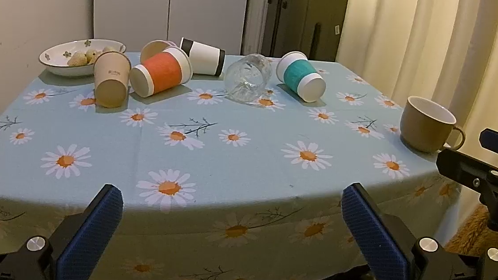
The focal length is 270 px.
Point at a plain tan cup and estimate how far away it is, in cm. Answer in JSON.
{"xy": [428, 123], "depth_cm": 34.9}
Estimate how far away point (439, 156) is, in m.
0.15
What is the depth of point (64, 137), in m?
0.31
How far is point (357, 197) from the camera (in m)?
0.10
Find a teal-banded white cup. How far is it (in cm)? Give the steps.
Position in the image: (295, 71)
Edges: (290, 88), (312, 66)
Size in the image = √((312 − 290)² + (88 − 66)²) = 31 px
Real size ≈ 6.0 cm
Depth = focal length × real size ÷ size in the image = 270 × 6.0 ÷ 31 = 52.3 cm
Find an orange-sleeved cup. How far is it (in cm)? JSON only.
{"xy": [167, 69], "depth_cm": 44.0}
